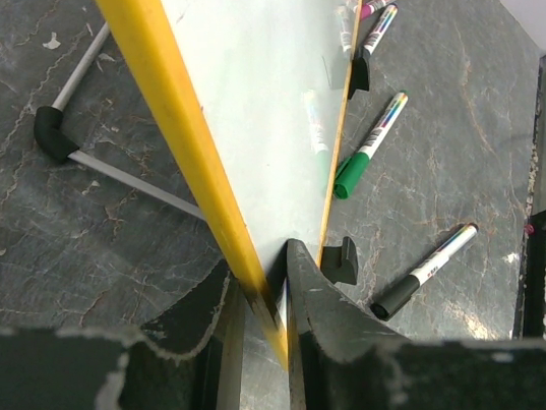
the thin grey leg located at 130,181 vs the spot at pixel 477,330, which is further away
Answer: The spot at pixel 477,330
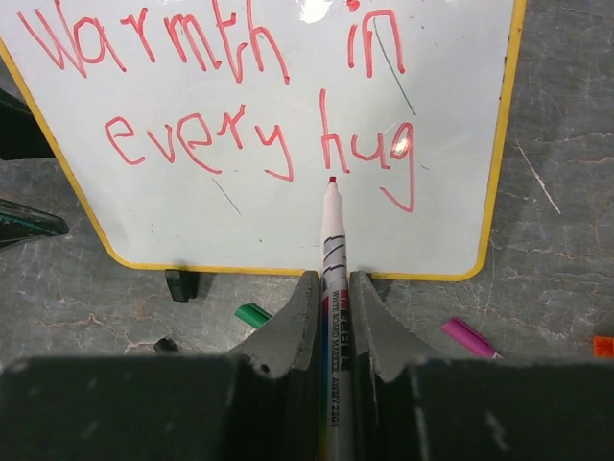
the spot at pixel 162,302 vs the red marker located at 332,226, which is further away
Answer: The spot at pixel 162,302
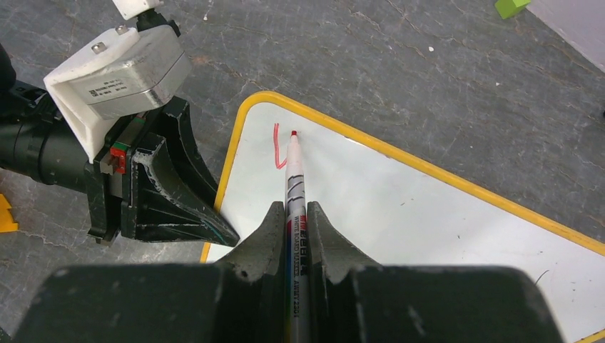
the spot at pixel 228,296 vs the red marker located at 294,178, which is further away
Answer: The red marker located at 294,178
